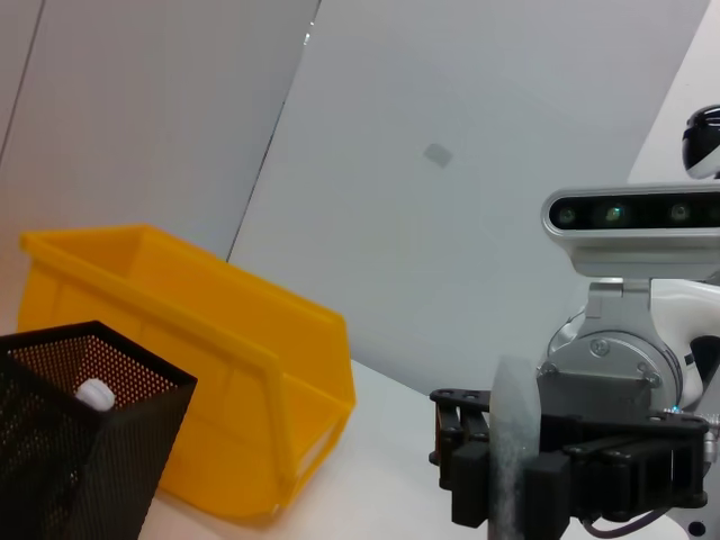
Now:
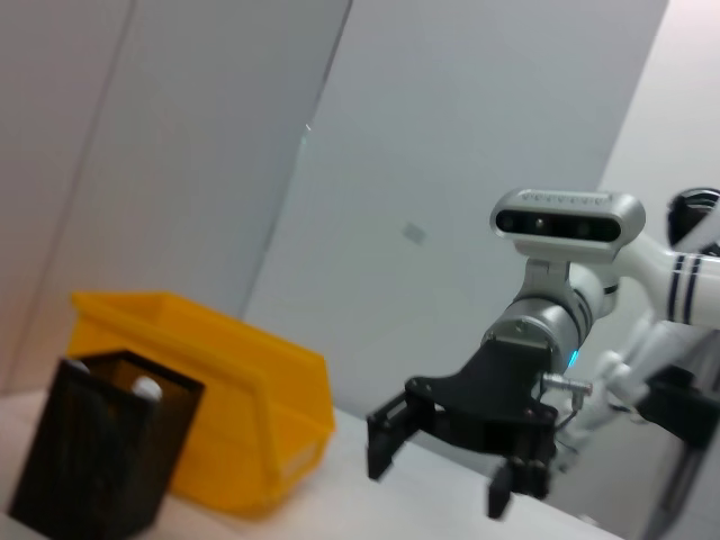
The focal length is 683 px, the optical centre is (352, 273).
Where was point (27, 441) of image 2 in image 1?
out of view
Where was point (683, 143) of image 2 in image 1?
[704, 57]
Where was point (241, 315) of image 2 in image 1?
[232, 244]
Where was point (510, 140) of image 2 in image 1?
[562, 46]
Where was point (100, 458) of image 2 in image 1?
[57, 492]
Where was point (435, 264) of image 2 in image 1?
[463, 195]
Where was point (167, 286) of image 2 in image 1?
[146, 215]
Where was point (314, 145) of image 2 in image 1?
[323, 44]
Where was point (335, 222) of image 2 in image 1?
[346, 139]
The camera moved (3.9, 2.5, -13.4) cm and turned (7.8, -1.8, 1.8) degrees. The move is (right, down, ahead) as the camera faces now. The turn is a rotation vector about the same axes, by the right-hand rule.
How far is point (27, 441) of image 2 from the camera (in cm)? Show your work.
Match in image 1: out of view, so can't triangulate
Estimated depth ≈ 54.9 cm
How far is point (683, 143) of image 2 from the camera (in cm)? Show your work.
Match in image 1: (704, 57)
Lens distortion: small
Corrected for the turn = (704, 57) rotated by (-7.8, 1.8, -1.8) degrees = (714, 142)
Shift in x = 714 - 683 = 31 px
Pixels from centre = 714 - 352 = 362 px
Depth = (focal length × move right - pixels from centre × move ahead) / shift = (683 × 3.9 - 362 × (-13.4)) / 31 = (2663.7 - (-4850.8)) / 31 = 7514.5 / 31 = 242.4 cm
